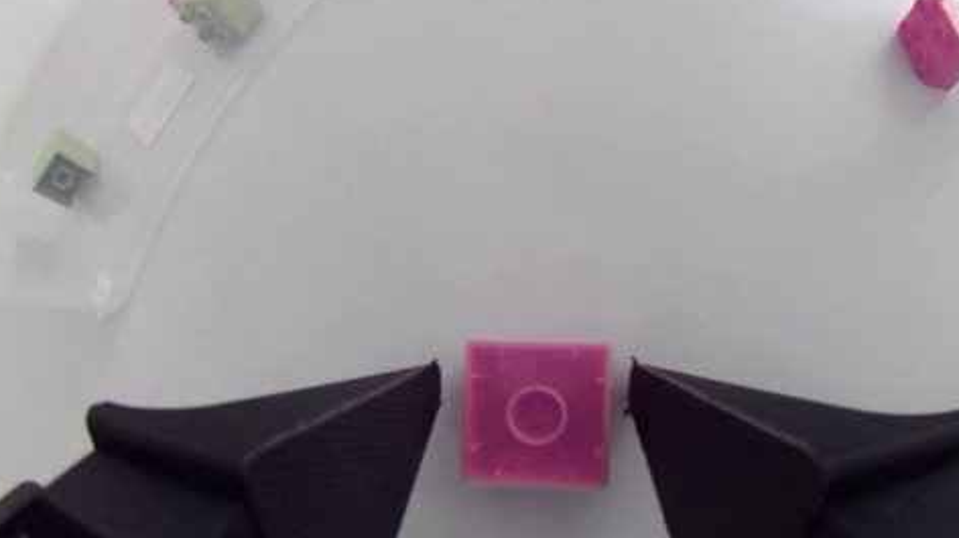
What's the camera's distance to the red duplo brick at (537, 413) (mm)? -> It's 95mm away.
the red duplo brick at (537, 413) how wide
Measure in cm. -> 3.2cm wide.
